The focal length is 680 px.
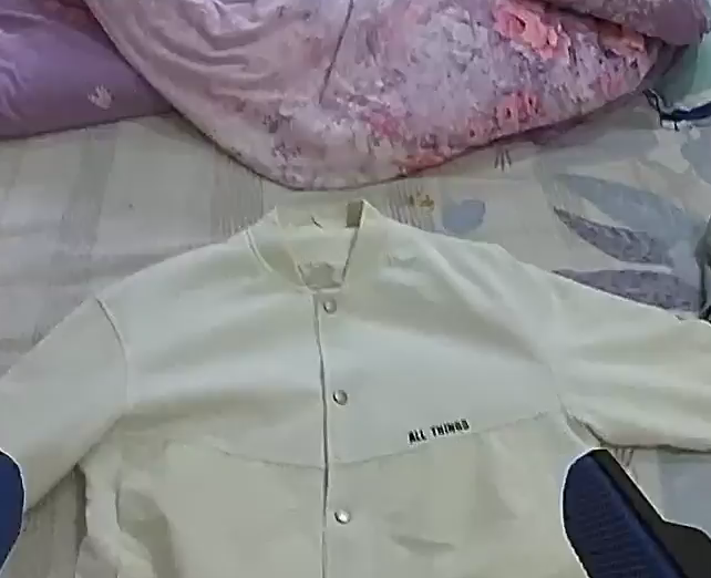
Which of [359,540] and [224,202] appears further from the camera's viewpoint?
[224,202]

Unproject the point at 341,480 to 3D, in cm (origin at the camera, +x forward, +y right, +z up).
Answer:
(64.7, -1.2, -18.7)

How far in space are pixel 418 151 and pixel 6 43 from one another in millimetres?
714

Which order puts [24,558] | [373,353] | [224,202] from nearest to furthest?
1. [24,558]
2. [373,353]
3. [224,202]

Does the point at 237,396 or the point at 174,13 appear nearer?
the point at 237,396

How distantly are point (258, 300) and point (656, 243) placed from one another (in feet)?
1.803

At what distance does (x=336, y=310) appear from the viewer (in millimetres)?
782

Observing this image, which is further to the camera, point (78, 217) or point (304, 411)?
point (78, 217)

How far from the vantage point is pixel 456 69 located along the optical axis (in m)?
0.911

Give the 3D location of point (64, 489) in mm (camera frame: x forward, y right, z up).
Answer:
(628, -294, -209)

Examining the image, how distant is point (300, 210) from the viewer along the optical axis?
0.896 metres

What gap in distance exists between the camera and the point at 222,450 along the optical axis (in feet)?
2.137

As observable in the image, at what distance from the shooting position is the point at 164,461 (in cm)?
63.3

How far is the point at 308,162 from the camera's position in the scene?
0.918m

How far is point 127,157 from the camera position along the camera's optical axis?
94.3 cm

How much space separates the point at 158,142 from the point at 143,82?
10.0cm

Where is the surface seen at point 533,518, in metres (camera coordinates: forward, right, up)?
(0.609, 0.172, -0.219)

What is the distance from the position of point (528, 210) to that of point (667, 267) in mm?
210

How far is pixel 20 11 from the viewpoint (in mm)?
1037

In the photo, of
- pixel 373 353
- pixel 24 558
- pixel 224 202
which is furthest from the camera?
pixel 224 202

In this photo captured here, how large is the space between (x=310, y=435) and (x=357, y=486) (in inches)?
2.82

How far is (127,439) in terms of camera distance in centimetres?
64.5

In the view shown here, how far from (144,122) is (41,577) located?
0.694 meters
